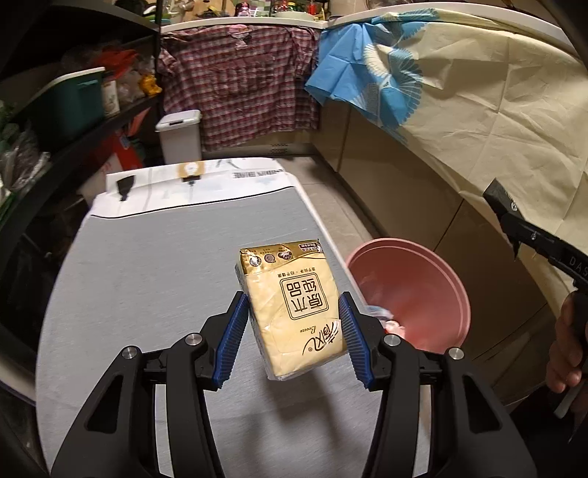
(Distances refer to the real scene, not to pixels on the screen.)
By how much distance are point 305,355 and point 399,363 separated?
0.052 m

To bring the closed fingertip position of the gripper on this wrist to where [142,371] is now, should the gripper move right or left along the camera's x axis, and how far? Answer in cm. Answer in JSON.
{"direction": "left", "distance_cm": 5.4}

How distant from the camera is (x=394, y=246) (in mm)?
410

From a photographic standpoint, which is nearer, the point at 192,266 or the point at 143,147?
the point at 192,266

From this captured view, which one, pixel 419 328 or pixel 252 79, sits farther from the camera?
pixel 252 79

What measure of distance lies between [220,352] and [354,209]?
0.942 metres

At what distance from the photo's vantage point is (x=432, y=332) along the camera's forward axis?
36.1cm

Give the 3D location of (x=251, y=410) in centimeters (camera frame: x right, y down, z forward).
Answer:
(-4.0, 15.8, 16.2)

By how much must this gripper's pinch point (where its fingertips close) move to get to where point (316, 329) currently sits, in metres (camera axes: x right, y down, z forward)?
(0.011, 0.011, -0.022)

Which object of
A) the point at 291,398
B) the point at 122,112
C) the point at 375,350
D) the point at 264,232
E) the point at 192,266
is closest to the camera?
the point at 375,350

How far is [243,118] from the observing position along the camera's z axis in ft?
3.293

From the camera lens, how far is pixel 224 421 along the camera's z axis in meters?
0.150

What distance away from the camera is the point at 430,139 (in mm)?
383

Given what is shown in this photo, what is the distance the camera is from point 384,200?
2.267 feet

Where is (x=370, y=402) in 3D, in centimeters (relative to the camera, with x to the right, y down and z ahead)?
(7.3, 15.7, 16.7)

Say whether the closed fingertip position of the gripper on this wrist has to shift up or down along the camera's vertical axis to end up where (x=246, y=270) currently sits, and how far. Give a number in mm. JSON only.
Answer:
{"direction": "up", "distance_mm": 19}

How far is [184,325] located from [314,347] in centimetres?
18.0

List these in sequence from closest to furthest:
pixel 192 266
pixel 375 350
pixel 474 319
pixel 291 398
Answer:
pixel 375 350
pixel 291 398
pixel 192 266
pixel 474 319

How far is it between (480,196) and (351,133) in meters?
0.619

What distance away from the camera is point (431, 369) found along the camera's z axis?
6.1cm

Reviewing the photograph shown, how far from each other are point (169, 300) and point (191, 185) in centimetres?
26.0

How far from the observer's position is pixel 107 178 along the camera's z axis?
0.374 meters

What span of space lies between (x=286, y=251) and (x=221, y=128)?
43.26 inches

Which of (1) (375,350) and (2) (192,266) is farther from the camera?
(2) (192,266)

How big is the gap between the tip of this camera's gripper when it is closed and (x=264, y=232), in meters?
0.214

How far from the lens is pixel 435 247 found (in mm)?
496

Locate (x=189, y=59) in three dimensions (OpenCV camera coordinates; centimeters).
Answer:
(-48.6, -82.8, 71.0)
